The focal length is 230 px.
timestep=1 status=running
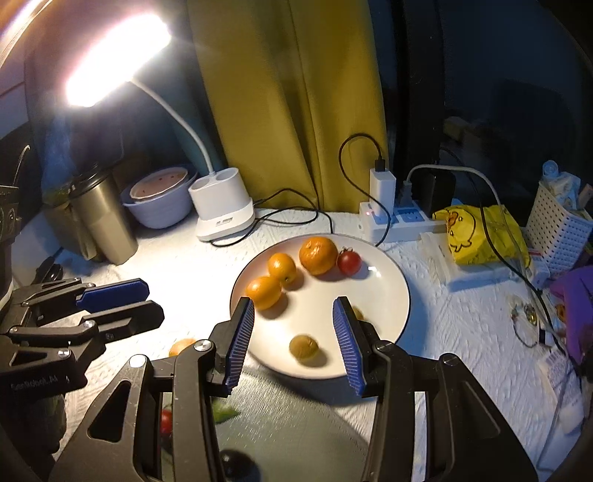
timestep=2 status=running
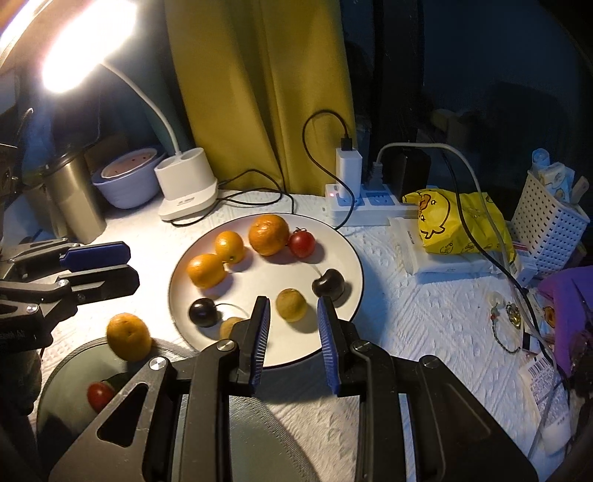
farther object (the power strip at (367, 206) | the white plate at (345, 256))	the power strip
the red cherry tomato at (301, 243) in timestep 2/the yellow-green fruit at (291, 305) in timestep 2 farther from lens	the red cherry tomato
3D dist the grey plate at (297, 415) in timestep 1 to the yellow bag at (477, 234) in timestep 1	10.3 in
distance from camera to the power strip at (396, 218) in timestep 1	11.8 in
